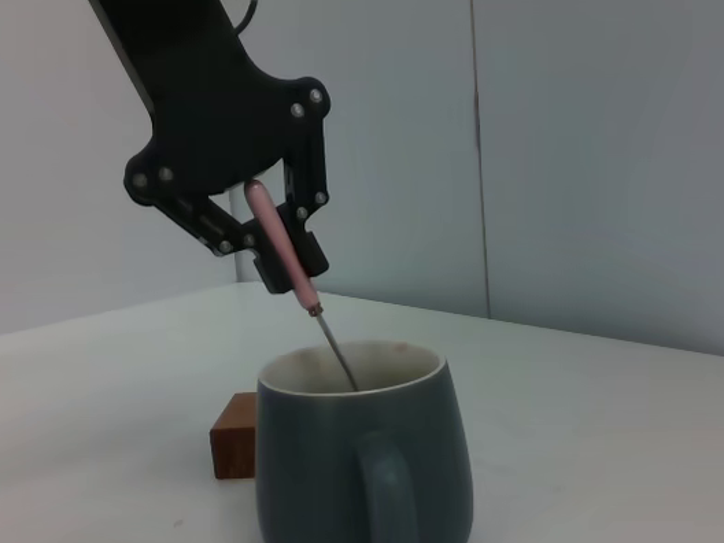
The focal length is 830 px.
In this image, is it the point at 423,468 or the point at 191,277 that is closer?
the point at 423,468

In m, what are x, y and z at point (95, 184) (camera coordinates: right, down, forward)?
(-0.292, -0.095, 0.913)

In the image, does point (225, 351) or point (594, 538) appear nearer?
point (594, 538)

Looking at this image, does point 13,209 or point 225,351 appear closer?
point 225,351

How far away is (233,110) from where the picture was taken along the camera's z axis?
0.328m

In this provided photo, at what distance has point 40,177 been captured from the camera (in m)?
0.871

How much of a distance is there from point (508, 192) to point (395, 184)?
137 mm

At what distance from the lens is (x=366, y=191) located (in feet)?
2.815

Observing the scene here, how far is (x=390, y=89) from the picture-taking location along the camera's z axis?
2.647 ft

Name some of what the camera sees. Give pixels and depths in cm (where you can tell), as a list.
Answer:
- pink spoon [280, 248]
- grey cup [355, 497]: 30.5 cm

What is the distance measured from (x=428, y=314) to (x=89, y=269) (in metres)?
0.387

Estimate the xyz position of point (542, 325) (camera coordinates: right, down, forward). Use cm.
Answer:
(15.8, 4.8, 73.2)

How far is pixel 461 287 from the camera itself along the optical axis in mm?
791

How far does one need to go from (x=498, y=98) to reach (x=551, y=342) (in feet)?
0.699

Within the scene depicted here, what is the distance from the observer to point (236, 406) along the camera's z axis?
480mm

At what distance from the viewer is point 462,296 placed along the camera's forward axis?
2.602 feet

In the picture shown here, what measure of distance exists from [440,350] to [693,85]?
271 millimetres

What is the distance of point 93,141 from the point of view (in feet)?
2.973
